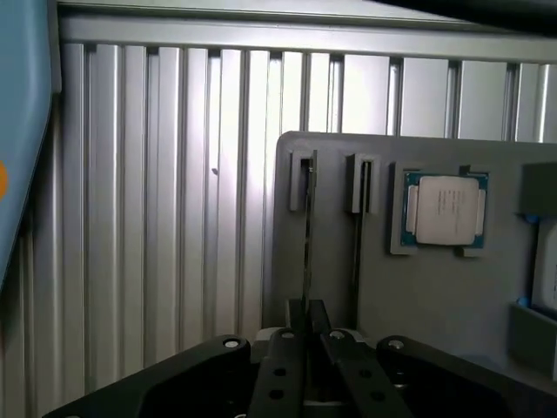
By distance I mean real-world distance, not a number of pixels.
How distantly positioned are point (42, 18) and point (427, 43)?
23.1 cm

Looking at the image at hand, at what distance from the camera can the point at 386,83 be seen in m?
0.225

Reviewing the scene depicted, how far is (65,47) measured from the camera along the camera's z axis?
21.8cm

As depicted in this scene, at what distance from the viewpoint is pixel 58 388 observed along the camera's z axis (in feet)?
0.765

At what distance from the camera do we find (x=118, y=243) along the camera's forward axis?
22.7cm

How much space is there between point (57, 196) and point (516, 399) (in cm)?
25.3

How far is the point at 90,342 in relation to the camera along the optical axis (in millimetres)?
231

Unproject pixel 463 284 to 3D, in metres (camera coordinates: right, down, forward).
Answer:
(0.124, 0.048, 0.227)

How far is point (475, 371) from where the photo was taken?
0.286 feet

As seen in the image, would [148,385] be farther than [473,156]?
No

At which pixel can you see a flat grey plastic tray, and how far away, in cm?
(434, 304), 22.7 cm

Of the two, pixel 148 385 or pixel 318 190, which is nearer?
pixel 148 385

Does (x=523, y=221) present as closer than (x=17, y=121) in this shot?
No

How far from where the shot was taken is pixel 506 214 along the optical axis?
225 mm

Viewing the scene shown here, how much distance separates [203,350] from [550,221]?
0.225m

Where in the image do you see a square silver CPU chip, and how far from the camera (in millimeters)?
(443,210), 210 millimeters

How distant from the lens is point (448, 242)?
0.694ft

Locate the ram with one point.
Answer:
[307,225]

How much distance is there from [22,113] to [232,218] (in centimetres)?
13.1

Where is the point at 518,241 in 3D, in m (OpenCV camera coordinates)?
(0.160, 0.019, 0.226)
